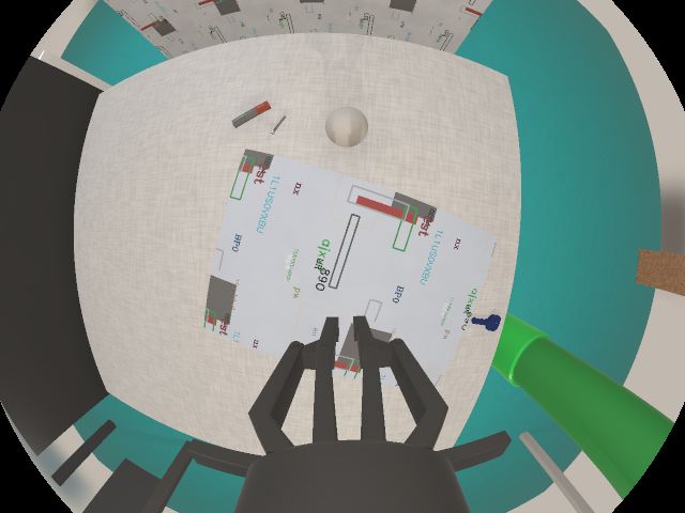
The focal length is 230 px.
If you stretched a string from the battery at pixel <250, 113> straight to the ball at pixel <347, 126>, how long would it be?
~10.9cm.
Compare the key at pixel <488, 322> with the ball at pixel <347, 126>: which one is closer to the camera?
The ball.
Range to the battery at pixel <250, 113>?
~19.7cm.
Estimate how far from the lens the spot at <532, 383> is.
~18.6cm.
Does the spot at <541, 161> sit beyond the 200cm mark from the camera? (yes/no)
No.
